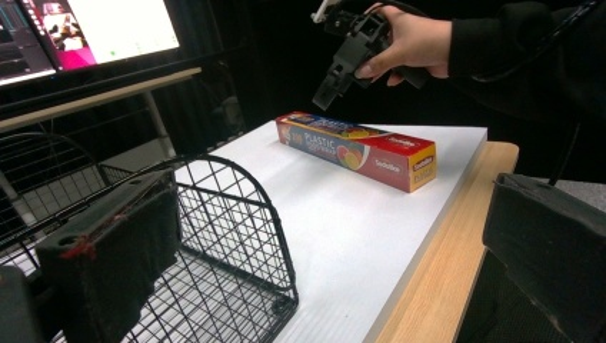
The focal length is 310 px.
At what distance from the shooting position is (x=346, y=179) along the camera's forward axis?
0.46m

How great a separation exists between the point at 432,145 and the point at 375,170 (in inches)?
3.20

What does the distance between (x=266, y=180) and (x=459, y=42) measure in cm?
32.1

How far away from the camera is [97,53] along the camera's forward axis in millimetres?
1491

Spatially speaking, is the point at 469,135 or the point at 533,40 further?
the point at 469,135

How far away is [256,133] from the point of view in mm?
757

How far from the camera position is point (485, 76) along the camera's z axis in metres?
0.34

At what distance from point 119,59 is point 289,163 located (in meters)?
1.45

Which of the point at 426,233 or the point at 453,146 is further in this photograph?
the point at 453,146

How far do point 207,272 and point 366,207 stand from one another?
196 mm

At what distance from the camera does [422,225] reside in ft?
1.08

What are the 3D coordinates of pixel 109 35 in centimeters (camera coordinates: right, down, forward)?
(-93.9, -66.5, 149.8)

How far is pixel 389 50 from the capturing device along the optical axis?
37.4 centimetres

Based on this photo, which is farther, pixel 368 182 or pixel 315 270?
pixel 368 182

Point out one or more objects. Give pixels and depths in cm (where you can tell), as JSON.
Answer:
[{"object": "basket", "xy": [216, 236]}, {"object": "lit monitor", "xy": [107, 29], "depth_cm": 148.9}, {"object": "box", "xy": [358, 150], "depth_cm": 44.4}]

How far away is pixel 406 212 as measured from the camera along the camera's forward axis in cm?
35.7

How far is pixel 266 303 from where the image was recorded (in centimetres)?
26.9

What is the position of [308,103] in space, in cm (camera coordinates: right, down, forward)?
(2.7, -28.6, 131.8)
